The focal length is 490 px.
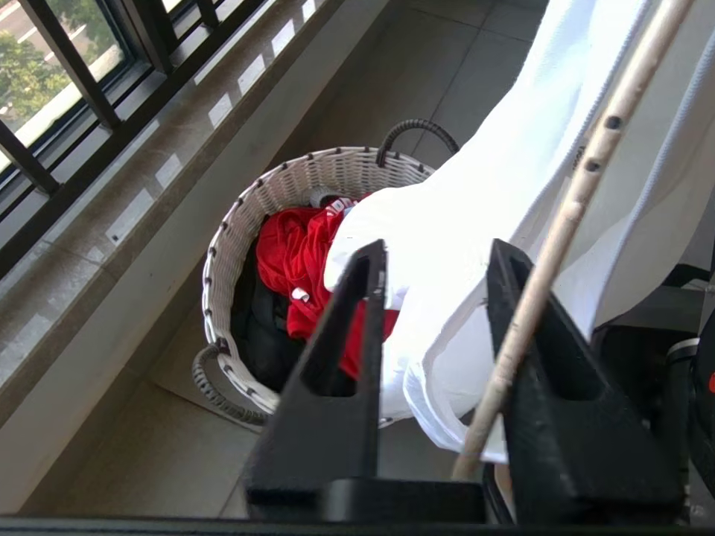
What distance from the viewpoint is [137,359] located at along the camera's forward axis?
0.860 m

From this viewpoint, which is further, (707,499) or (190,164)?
(190,164)

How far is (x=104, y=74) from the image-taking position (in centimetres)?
80.2

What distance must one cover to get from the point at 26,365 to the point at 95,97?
366 mm

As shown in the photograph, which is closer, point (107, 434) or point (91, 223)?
point (91, 223)

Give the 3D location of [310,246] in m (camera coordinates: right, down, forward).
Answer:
(-0.058, -0.027, 0.612)

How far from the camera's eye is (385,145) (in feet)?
2.203

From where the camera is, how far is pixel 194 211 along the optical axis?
33.65 inches

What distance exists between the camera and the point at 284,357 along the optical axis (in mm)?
597

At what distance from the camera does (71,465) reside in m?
0.802

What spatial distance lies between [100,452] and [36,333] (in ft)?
0.987

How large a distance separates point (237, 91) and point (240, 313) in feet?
1.363

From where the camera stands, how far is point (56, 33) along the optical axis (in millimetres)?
609

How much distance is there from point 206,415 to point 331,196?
453 mm

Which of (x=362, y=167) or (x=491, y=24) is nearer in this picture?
(x=362, y=167)

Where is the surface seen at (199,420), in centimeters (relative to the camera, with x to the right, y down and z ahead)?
(-27.3, 26.8, 86.0)

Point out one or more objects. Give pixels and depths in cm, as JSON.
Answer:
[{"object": "laundry basket", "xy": [289, 185], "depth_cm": 70.4}]

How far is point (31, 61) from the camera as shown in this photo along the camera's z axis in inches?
26.77
